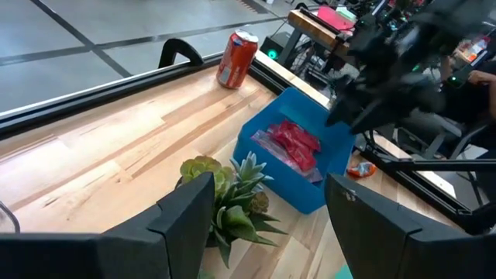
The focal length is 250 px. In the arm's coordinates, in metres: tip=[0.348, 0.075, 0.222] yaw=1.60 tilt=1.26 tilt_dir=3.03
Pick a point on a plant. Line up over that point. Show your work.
Plant: pixel (240, 218)
Going straight down, the gripper lands: below the picture
Gap right in the picture ≈ 0.032 m
Gap up in the picture ≈ 0.066 m
Picture right, in the arm's axes = (cos(yaw), sin(yaw)) = (cos(1.60), sin(1.60)) = (-0.029, 1.000)
Picture up, in the arm's axes = (-sin(yaw), cos(yaw)) = (-1.000, -0.029)
Move = gap right × picture right + gap up × picture up = 0.032 × (-0.029, 1.000) + 0.066 × (-1.000, -0.029) = (-0.067, 0.030) m
Goal = tip + move = (0.348, 0.075) + (-0.067, 0.030) = (0.281, 0.105) m
Length of the move = √((-0.067)² + 0.030²) = 0.073 m
Lined up to begin with (within 0.02 m)? 0.073 ≥ 0.02, so no
